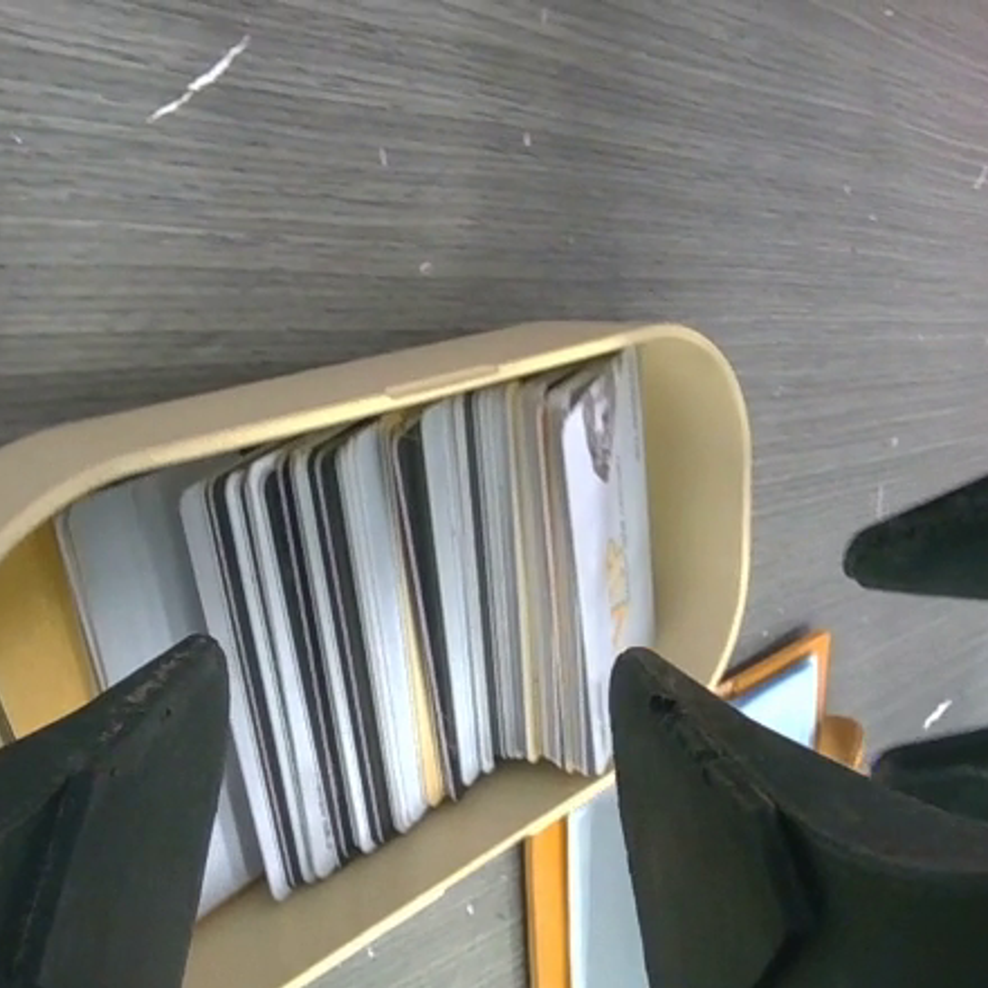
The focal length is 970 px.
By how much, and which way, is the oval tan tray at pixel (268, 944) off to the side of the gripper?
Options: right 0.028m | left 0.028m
left 0.028m
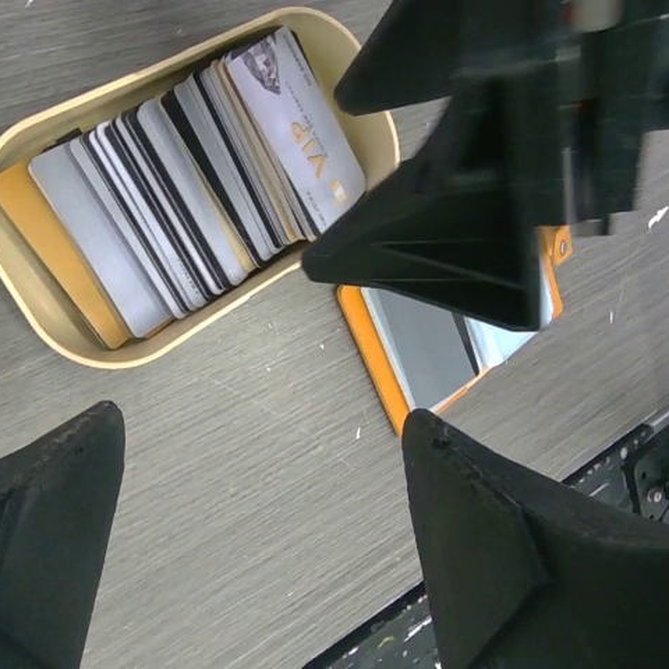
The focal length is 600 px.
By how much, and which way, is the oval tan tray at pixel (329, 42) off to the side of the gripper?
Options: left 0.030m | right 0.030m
right 0.030m
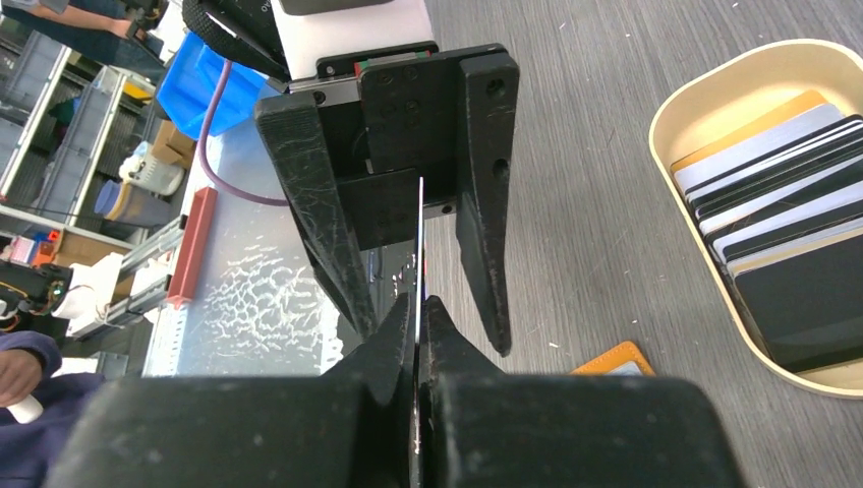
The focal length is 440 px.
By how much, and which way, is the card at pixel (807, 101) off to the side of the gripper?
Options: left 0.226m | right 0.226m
right 0.226m
